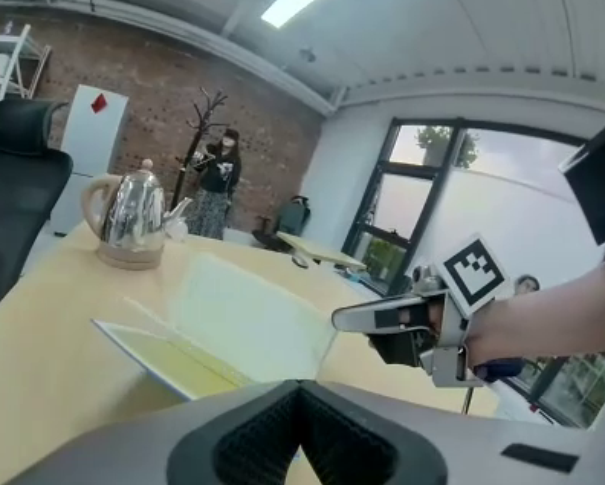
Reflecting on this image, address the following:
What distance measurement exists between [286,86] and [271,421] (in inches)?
148.45

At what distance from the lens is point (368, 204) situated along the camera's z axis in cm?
294.9

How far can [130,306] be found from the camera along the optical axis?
0.32 meters

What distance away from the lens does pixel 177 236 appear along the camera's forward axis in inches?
28.57

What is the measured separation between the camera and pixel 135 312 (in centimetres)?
31.4

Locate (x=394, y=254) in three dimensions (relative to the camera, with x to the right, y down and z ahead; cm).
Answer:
(107.8, 12.8, 260.2)

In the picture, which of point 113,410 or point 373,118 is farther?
point 373,118

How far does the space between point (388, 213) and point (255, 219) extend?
1.88m

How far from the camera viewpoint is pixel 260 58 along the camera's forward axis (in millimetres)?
2606

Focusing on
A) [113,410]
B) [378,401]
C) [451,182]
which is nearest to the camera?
[378,401]

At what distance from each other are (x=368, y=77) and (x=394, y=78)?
354 mm

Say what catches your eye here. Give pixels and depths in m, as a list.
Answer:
- metal kettle [132, 211]: 0.429 m

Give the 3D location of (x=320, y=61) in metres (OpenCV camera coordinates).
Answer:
(0.248, -2.424, 2.739)

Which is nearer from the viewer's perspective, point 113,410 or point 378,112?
point 113,410

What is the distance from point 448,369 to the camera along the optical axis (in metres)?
0.20

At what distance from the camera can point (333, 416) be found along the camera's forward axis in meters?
0.07

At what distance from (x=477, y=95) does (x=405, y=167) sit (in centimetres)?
117.7

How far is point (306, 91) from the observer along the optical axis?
3.08m
